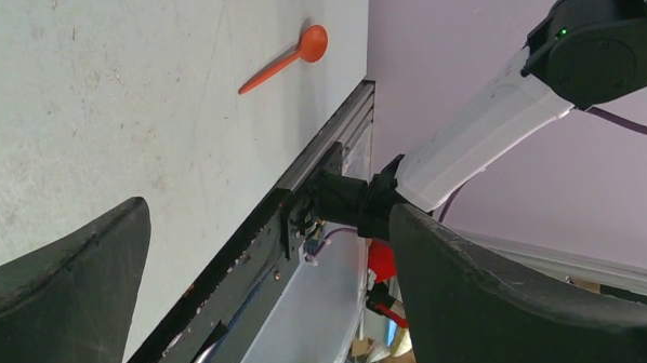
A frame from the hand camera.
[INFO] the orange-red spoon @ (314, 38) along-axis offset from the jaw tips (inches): 13.5
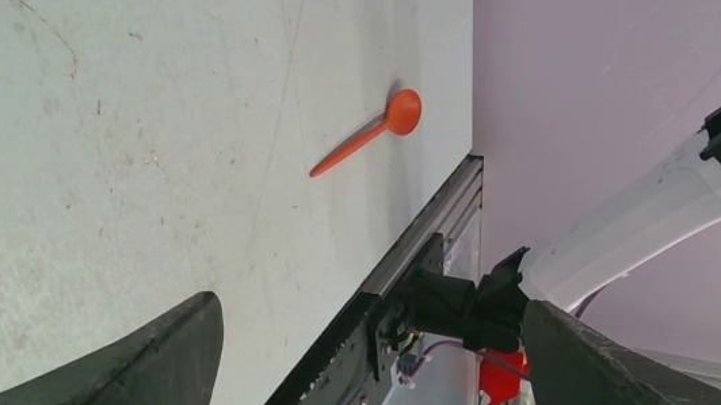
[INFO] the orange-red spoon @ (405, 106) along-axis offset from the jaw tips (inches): 13.4
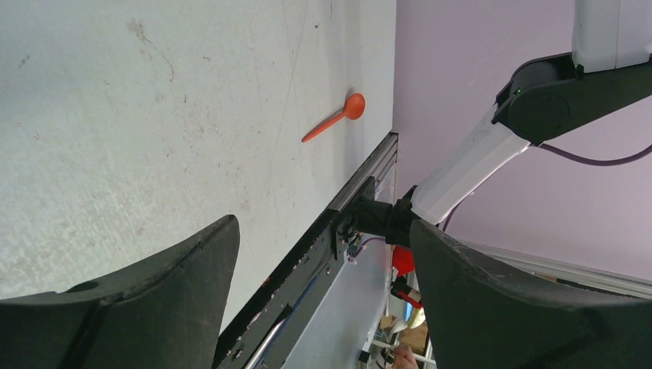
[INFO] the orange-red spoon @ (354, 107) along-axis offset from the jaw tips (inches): 13.3
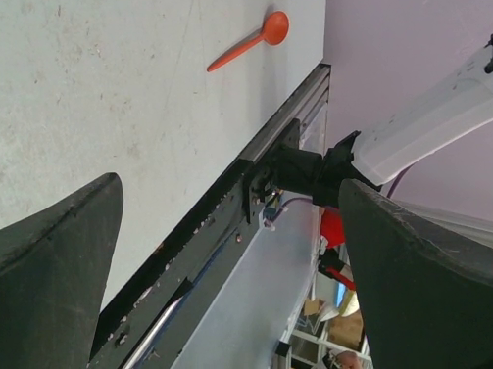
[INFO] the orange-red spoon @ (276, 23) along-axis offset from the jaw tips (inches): 13.7
